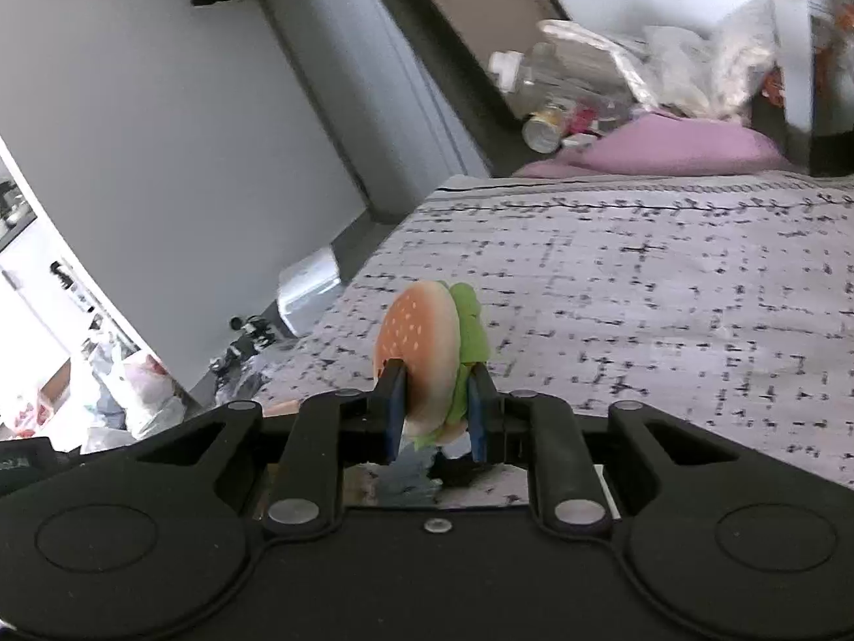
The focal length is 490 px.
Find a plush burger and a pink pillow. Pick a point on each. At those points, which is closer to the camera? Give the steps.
Plush burger: at (428, 346), depth ≈ 13.3 cm
Pink pillow: at (666, 147), depth ≈ 55.0 cm
Depths: 13.3 < 55.0
Closer to the camera: plush burger
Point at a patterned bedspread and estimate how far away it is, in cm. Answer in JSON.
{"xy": [686, 294], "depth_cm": 37.7}
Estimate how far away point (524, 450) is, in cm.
9.0
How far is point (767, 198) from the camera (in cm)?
39.6
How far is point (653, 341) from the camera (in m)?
0.356
